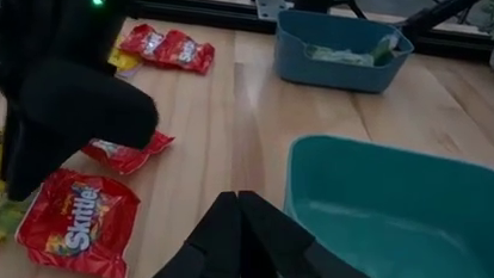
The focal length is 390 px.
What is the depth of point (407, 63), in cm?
55.3
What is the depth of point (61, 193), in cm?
26.1
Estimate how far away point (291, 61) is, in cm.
44.9
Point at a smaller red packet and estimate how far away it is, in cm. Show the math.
Pixel: (75, 229)
Endpoints: (29, 210), (130, 235)
Span in the image = √((130 − 29)² + (235 − 210)²) = 104 px
Real span ≈ 6.6 cm
Distance from the camera = focal length × real span ÷ span in the image = 390 × 6.6 ÷ 104 = 24.8 cm
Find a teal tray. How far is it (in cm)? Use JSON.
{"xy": [420, 216], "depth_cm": 28.6}
